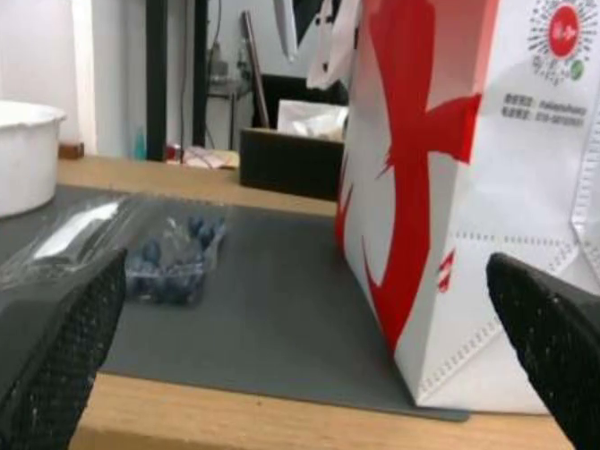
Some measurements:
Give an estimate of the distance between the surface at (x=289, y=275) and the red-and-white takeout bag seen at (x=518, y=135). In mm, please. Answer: 256 mm
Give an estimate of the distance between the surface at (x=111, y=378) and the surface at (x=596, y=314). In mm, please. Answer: 278 mm
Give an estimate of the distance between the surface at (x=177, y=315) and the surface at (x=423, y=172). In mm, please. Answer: 218 mm
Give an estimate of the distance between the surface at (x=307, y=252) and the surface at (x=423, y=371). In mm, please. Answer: 260 mm
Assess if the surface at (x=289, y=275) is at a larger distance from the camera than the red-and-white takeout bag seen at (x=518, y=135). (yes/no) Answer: yes
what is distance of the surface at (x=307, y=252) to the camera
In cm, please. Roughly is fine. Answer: 53 cm
